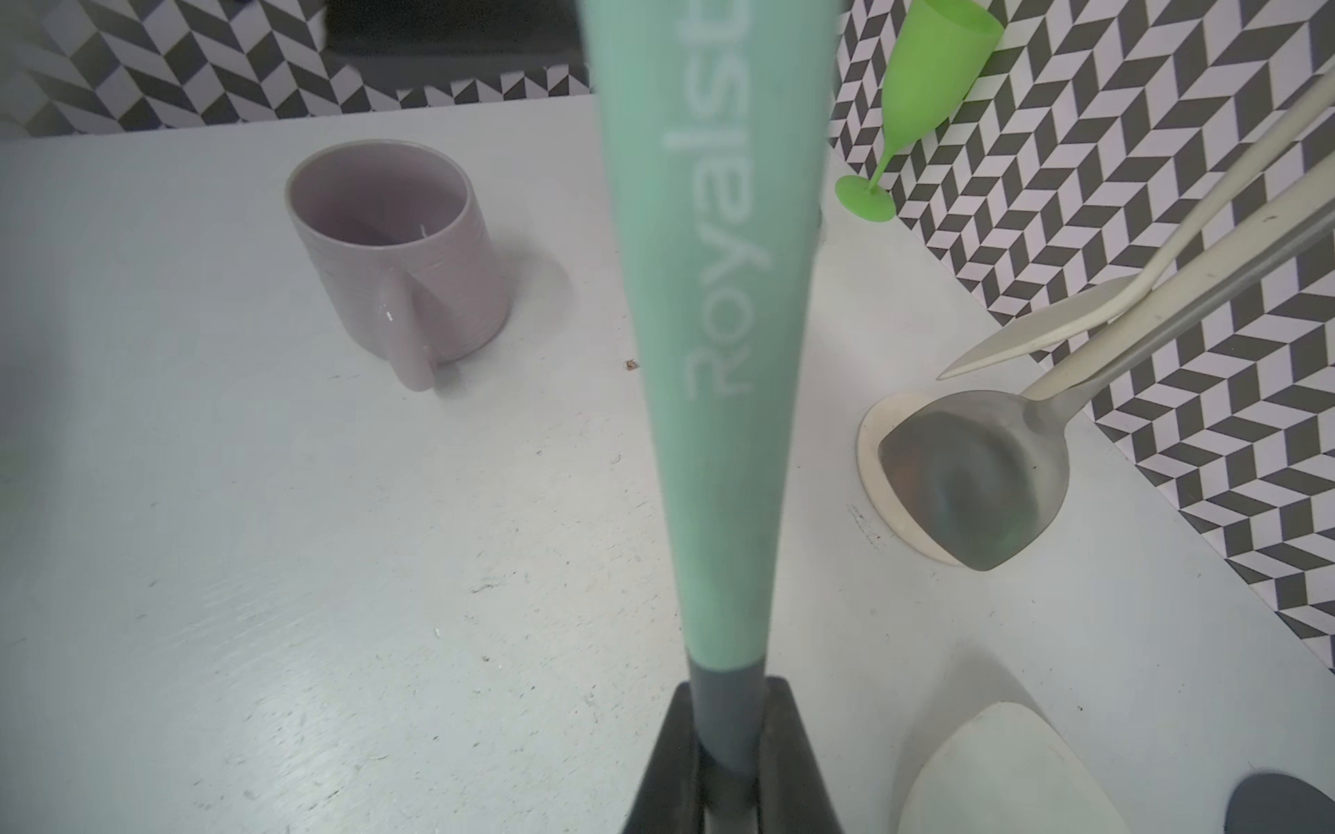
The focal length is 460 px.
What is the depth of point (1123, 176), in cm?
37.6
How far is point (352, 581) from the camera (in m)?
0.248
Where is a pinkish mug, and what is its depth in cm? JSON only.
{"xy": [410, 282], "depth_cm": 27.1}
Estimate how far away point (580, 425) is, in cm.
33.0
